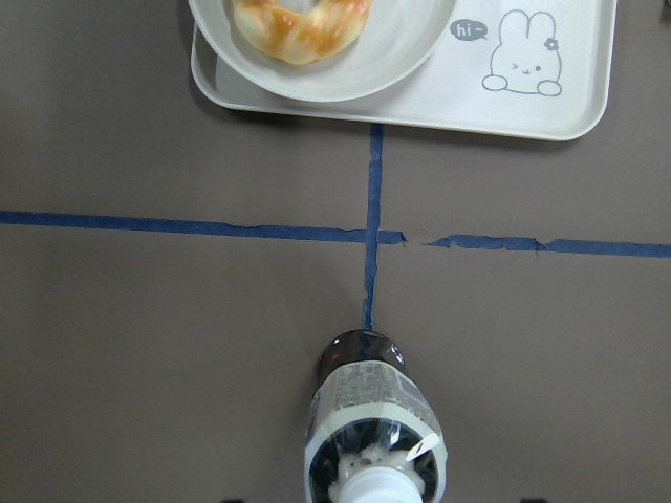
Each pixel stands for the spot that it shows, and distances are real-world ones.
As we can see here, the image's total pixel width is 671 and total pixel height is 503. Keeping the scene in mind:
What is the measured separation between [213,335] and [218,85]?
19.3cm

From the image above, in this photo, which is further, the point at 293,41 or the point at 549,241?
the point at 549,241

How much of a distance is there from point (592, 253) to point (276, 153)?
0.836 feet

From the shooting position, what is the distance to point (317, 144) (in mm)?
373

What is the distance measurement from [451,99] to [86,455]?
1.297ft

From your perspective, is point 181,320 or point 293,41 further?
point 181,320

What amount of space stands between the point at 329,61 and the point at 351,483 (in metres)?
0.294

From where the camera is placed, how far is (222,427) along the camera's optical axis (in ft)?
1.238

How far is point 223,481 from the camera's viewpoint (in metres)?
0.378

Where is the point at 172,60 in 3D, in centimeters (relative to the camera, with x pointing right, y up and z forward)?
(-12.7, 14.6, 37.3)

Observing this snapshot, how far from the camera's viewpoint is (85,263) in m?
0.377

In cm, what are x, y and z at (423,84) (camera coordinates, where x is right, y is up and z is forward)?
(6.6, 12.6, 36.9)

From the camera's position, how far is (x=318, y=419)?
214 mm

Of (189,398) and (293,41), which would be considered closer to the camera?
(293,41)

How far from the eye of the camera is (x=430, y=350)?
14.74 inches

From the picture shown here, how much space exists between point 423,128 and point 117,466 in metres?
0.354

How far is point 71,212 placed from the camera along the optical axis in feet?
1.235

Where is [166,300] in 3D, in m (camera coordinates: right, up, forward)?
(-0.132, -0.039, 0.377)

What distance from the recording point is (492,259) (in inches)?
14.67

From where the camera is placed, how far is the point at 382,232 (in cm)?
37.3

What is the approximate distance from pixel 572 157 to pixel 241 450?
341 millimetres
